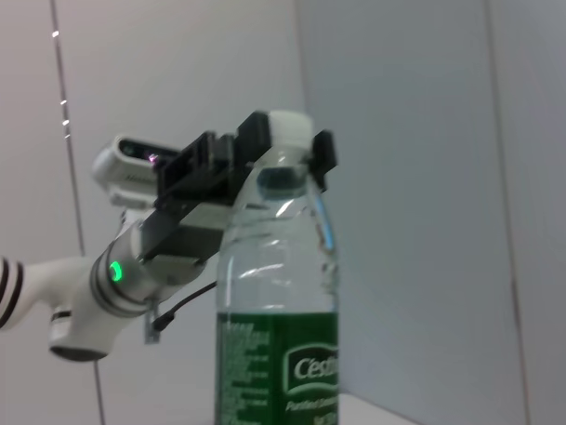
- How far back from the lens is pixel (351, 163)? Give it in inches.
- ~32.6 inches
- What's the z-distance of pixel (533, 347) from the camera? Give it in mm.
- ~569 millimetres
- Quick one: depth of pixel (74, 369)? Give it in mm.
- ~779 millimetres
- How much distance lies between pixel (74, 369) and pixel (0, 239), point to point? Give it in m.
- ~0.201 metres
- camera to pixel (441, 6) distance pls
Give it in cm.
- ~63.8 centimetres
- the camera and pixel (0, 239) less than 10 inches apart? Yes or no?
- No
